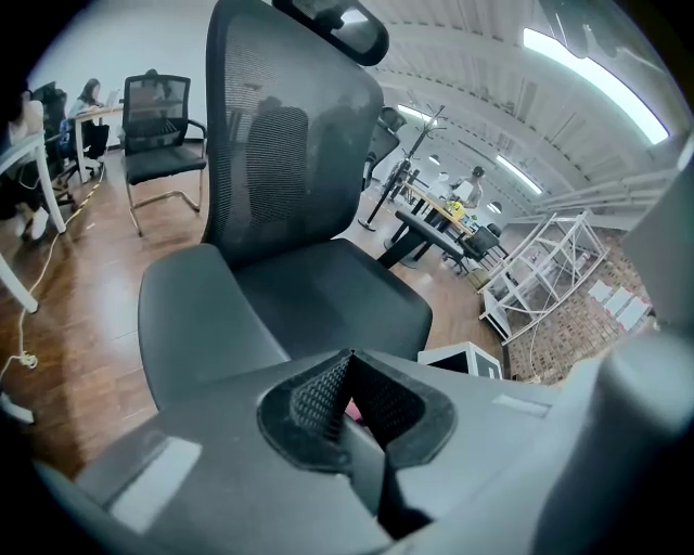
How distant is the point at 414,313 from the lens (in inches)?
17.96

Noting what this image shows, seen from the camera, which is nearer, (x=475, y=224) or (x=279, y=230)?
(x=279, y=230)

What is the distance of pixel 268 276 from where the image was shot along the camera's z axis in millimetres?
359

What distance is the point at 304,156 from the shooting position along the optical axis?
0.273 m

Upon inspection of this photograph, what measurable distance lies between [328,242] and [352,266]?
0.389 ft

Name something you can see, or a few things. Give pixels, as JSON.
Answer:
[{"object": "mesh backrest", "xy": [282, 119]}]

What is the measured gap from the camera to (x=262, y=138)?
0.651ft

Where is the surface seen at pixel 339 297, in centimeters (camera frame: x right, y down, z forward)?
(-1.9, 5.7, 40.4)

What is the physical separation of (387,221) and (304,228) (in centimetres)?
225.7

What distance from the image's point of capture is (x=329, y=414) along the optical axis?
0.078m

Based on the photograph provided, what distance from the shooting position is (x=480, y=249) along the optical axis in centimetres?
234.4

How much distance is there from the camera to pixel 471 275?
2527 millimetres

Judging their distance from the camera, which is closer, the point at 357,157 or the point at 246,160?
the point at 246,160

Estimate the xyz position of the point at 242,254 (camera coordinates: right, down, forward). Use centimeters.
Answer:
(-22.3, -4.4, 31.2)

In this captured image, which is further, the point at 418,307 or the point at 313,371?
the point at 418,307

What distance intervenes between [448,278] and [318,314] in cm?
227.7

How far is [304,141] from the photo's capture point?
25.3 cm

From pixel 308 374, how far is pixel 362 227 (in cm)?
204.6
